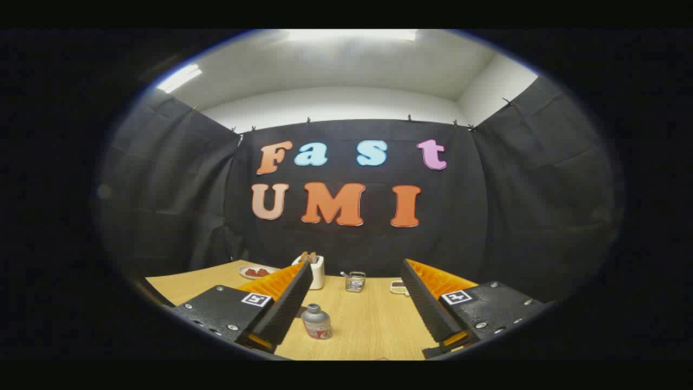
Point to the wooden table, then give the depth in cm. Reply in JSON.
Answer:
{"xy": [373, 325], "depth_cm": 46.5}

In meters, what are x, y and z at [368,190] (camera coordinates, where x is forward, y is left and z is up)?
(1.027, -0.094, 0.075)

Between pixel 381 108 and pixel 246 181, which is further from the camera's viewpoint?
pixel 381 108

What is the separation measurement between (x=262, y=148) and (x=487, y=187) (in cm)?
162.6

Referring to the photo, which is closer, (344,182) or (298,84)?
(344,182)

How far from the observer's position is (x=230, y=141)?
1113 millimetres

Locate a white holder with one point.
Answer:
(315, 271)

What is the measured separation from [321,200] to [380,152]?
0.501m

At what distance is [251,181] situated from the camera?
1.104 metres

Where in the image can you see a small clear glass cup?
(355, 281)

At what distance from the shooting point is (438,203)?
0.981 meters

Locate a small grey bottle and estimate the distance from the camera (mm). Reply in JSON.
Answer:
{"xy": [316, 322], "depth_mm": 343}

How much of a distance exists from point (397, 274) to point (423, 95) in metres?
2.161

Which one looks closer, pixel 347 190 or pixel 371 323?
pixel 371 323

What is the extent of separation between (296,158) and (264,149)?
0.308 metres

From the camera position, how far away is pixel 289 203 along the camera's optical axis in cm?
105.6

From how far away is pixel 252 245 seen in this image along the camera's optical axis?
3.367 feet

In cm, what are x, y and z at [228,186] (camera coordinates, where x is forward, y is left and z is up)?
(105.3, 89.8, 13.0)

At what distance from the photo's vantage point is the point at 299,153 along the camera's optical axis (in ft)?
3.650

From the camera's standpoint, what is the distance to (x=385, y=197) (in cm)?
101.2

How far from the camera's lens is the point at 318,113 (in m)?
1.511
